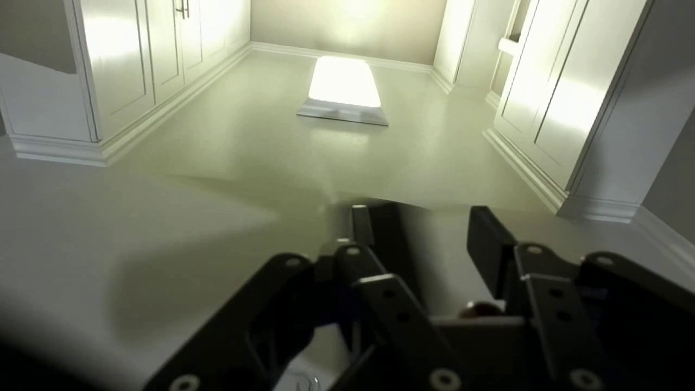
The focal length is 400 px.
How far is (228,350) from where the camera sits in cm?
8.8

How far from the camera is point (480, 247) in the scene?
6.36 inches

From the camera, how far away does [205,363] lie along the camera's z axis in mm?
83

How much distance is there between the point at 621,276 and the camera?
114 millimetres

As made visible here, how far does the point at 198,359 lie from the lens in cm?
8.5

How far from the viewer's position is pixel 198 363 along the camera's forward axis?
8.3 cm

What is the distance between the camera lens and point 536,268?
0.122 meters

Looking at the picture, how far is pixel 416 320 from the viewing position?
0.292ft
